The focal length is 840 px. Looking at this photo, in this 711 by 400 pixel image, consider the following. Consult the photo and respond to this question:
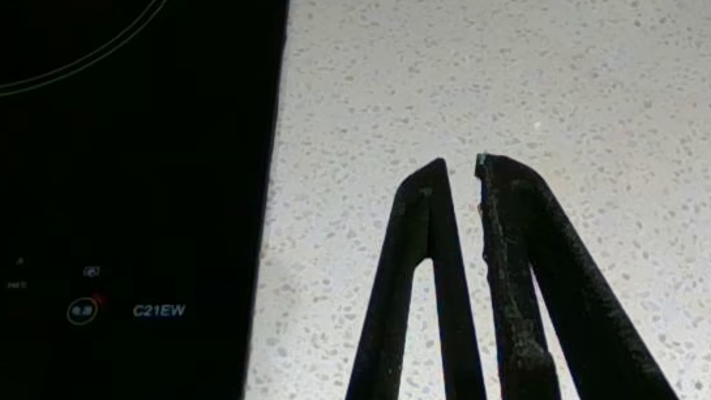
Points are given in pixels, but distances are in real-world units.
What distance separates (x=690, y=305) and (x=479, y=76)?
150mm

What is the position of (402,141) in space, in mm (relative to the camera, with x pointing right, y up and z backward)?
(22, 27, -393)

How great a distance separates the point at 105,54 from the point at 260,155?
10.7cm

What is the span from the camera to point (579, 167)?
1.240 feet

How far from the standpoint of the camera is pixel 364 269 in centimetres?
34.9

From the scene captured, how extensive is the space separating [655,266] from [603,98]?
3.70 inches

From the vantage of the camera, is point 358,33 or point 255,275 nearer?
point 255,275

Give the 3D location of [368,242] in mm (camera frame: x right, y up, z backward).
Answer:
(6, -18, -359)

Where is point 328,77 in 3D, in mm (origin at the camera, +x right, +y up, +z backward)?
(-13, 60, -418)

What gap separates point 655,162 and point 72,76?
0.28 m

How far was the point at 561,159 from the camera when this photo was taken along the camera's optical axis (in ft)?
1.25

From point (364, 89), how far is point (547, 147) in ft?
0.30

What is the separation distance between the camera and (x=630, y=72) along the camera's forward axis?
1.339 ft

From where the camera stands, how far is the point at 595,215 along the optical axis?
36.2 cm

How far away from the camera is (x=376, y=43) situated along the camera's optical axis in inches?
16.88

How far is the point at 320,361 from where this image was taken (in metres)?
0.33

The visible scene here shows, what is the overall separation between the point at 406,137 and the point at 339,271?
0.252 feet

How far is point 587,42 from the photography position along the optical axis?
42.0 cm

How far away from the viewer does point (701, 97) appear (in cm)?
39.6

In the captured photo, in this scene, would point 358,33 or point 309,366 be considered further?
point 358,33
